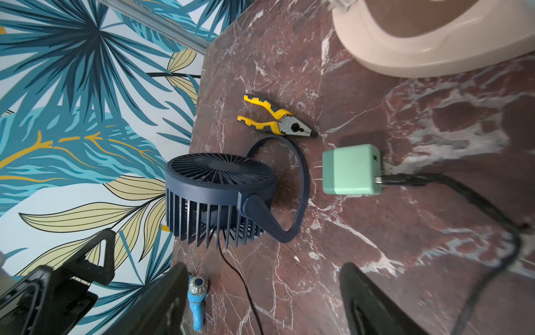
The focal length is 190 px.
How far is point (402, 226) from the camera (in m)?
0.15
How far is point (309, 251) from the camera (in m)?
0.22
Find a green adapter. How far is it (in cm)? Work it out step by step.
Location: (352, 169)
Opposite edges: (351, 146), (353, 195)
Size in the image = sqrt((353 - 351)^2 + (195 - 146)^2) = 49 px
True size ≈ 4.1 cm
Depth = focal length * true size / size in the image = 190 * 4.1 / 49 = 15.9 cm
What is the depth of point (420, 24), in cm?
14.0
